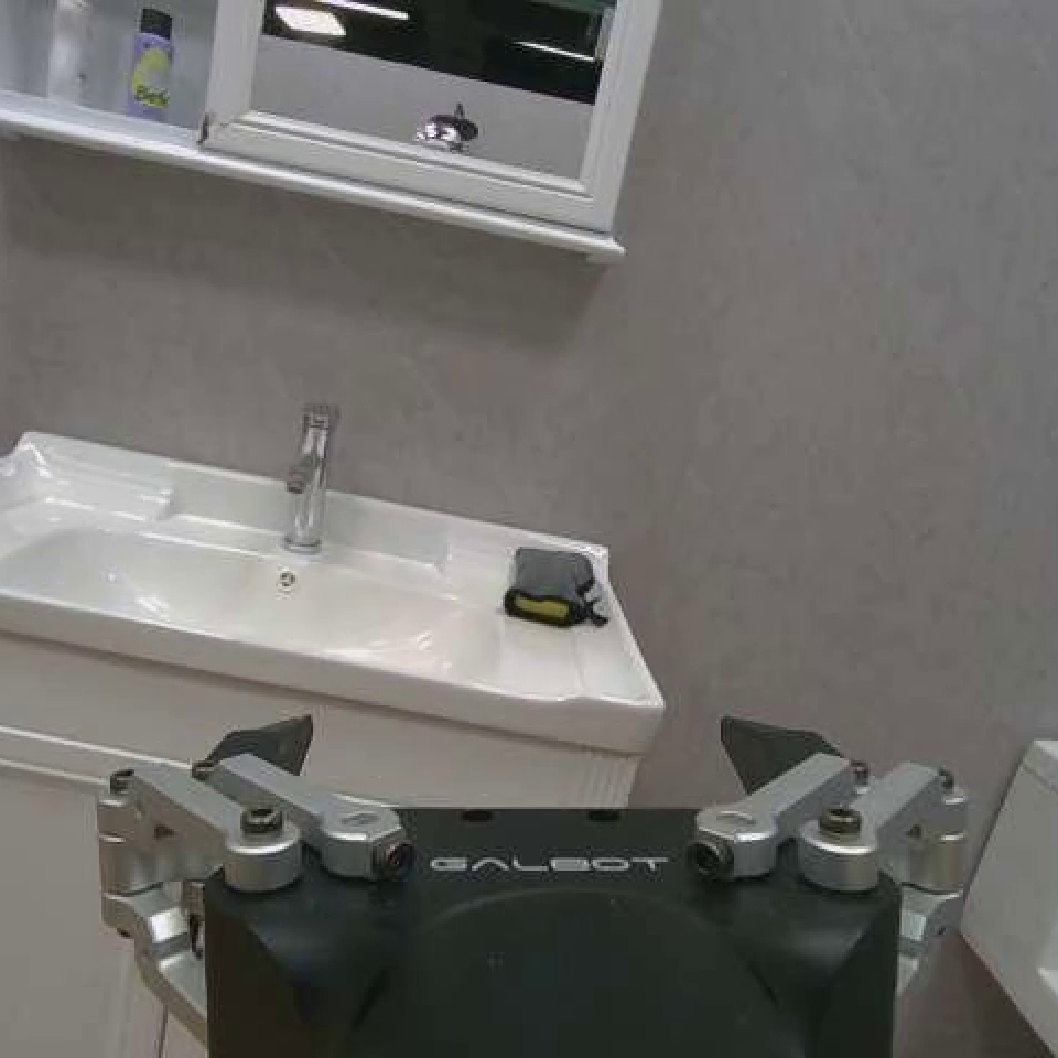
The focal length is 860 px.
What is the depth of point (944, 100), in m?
1.036
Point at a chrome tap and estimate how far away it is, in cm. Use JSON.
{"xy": [307, 474], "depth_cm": 103.5}
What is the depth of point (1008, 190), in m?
1.059
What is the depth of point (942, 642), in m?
1.198
